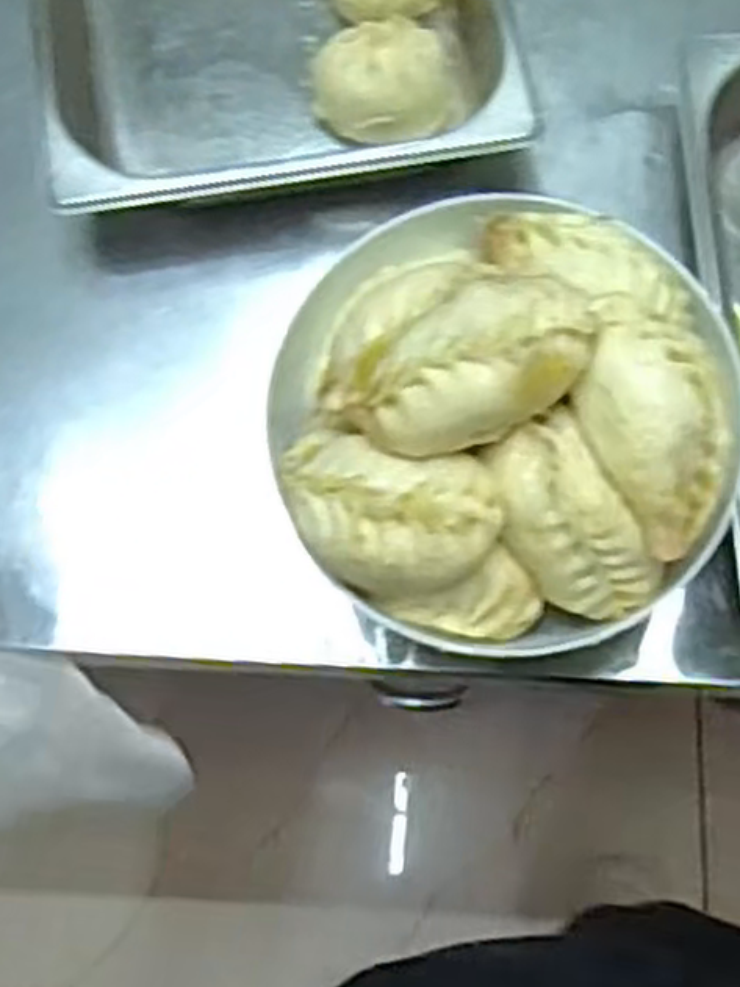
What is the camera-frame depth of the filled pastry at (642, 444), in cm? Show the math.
Edges: (602, 327), (714, 513)
Actual size across the view ≈ 9.0 cm
Apparent size = √((714 − 602)² + (513 − 327)²) = 217 px
Focal length ≈ 1180 px
Depth = focal length × actual size / apparent size = 1180 × 9.0 / 217 = 48.9 cm
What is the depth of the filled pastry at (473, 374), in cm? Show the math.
Edges: (364, 437), (581, 294)
Actual size across the view ≈ 10.5 cm
Apparent size = √((581 − 364)² + (437 − 294)²) = 260 px
Depth = focal length × actual size / apparent size = 1180 × 10.5 / 260 = 47.7 cm
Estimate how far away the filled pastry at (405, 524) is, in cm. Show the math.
Edges: (287, 511), (501, 511)
Actual size across the view ≈ 8.8 cm
Apparent size = 501 − 287 = 214 px
Depth = focal length × actual size / apparent size = 1180 × 8.8 / 214 = 48.5 cm
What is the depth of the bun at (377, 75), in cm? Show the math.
Edges: (310, 84), (460, 85)
Actual size across the view ≈ 8.7 cm
Apparent size = √((460 − 310)² + (85 − 84)²) = 150 px
Depth = focal length × actual size / apparent size = 1180 × 8.7 / 150 = 68.4 cm
